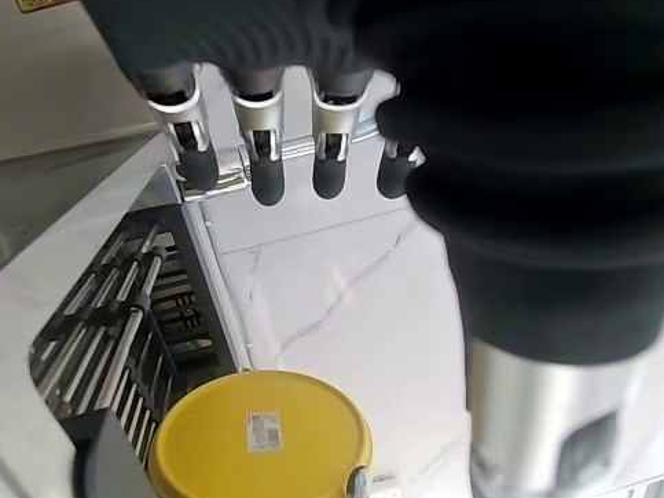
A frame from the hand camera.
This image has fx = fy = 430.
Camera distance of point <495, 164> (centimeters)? approx. 5.3cm
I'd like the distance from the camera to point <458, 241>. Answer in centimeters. approx. 6.1cm
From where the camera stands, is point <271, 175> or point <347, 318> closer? point <271, 175>
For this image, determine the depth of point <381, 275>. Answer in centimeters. approx. 67.4cm
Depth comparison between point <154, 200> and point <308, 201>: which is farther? point <308, 201>
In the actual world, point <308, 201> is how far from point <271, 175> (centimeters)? approx. 44.4cm
